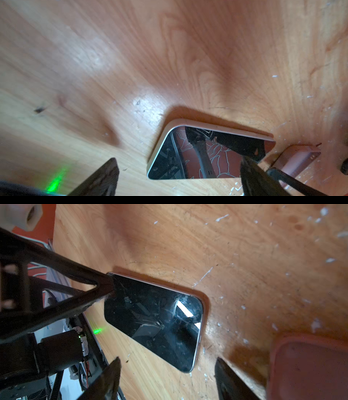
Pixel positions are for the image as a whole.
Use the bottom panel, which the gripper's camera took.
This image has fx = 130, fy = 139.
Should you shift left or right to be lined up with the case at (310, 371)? right
